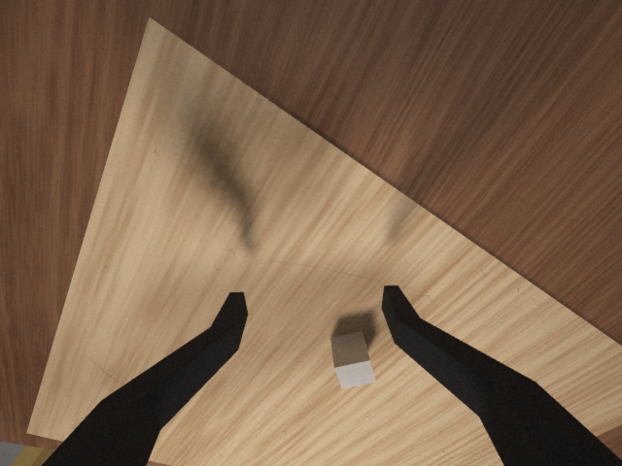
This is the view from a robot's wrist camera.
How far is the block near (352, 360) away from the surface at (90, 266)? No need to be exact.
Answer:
125 millimetres
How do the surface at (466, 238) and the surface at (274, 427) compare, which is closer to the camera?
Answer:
the surface at (466, 238)
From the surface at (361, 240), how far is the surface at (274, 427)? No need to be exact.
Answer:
154 millimetres
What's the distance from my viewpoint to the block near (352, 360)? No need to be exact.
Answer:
123 millimetres
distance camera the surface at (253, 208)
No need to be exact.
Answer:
102 millimetres
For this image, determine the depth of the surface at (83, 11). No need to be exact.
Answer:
74 millimetres
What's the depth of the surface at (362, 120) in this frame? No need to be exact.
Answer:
90 millimetres
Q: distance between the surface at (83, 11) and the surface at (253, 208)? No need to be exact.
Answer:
74 millimetres
